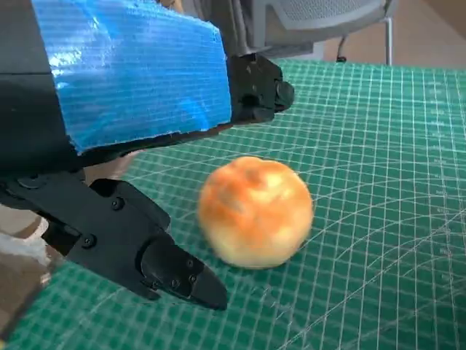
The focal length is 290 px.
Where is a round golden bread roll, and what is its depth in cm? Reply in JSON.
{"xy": [255, 211], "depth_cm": 16.5}
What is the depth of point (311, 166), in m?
0.238
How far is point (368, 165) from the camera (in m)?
0.231
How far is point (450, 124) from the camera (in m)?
0.246
